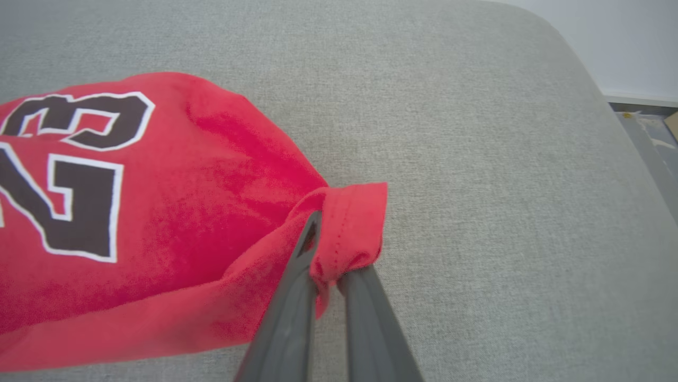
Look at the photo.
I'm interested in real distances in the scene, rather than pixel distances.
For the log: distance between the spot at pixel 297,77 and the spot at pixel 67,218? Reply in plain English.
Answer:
Taking depth into account, the spot at pixel 297,77 and the spot at pixel 67,218 are 17.7 cm apart.
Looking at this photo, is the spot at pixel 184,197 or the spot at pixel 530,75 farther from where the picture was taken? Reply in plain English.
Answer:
Between the spot at pixel 184,197 and the spot at pixel 530,75, the object deeper in the scene is the spot at pixel 530,75.
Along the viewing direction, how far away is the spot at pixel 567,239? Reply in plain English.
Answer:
The camera sees the spot at pixel 567,239 at a depth of 18.4 cm.
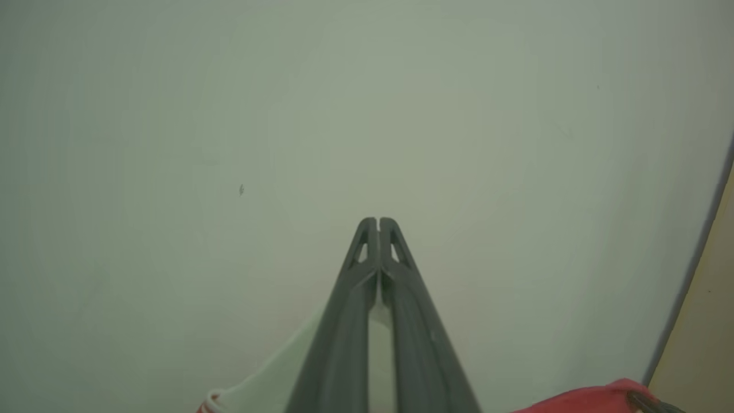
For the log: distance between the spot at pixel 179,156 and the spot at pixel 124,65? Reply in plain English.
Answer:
Taking depth into account, the spot at pixel 179,156 and the spot at pixel 124,65 are 8.4 cm apart.
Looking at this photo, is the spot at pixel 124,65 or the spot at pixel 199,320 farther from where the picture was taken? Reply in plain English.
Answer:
Between the spot at pixel 124,65 and the spot at pixel 199,320, the object deeper in the scene is the spot at pixel 199,320.
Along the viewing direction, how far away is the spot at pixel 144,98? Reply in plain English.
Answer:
The camera sees the spot at pixel 144,98 at a depth of 23.0 cm.
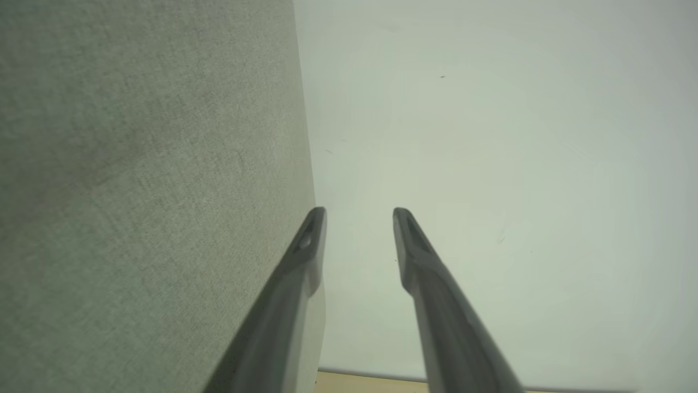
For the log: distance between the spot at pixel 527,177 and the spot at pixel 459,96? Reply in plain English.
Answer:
Taking depth into account, the spot at pixel 527,177 and the spot at pixel 459,96 are 27.0 cm apart.
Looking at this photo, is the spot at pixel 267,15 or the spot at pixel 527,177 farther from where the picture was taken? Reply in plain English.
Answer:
Between the spot at pixel 267,15 and the spot at pixel 527,177, the object deeper in the scene is the spot at pixel 527,177.
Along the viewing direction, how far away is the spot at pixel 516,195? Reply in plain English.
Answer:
The camera sees the spot at pixel 516,195 at a depth of 66.4 cm.
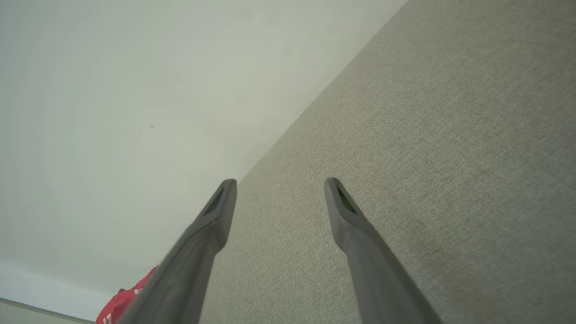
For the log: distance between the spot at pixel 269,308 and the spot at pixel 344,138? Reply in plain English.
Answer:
Taking depth into account, the spot at pixel 269,308 and the spot at pixel 344,138 are 21.4 cm apart.
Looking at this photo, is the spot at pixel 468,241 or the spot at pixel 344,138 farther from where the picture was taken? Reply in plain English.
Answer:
Between the spot at pixel 468,241 and the spot at pixel 344,138, the object deeper in the scene is the spot at pixel 344,138.
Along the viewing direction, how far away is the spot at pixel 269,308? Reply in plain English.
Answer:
The camera sees the spot at pixel 269,308 at a depth of 23.1 cm.
